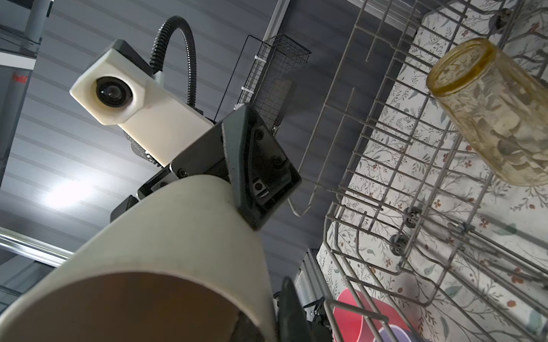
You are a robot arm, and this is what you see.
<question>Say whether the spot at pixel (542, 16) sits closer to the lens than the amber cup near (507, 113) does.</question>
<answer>nope</answer>
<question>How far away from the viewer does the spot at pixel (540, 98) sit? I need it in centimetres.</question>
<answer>About 21.9 centimetres.</answer>
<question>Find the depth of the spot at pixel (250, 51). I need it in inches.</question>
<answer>Its depth is about 27.7 inches.</answer>
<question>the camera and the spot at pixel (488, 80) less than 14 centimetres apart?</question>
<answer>nope</answer>
